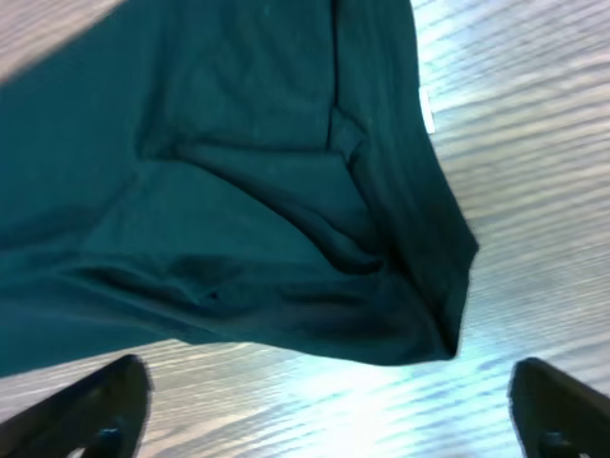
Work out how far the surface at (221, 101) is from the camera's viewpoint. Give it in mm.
252 mm.
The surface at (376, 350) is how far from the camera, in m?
0.265 m.
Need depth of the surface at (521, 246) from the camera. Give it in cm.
23.7 cm.
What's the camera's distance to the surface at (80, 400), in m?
0.072 m.
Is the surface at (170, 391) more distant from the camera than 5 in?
Yes.
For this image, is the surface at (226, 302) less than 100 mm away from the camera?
No.
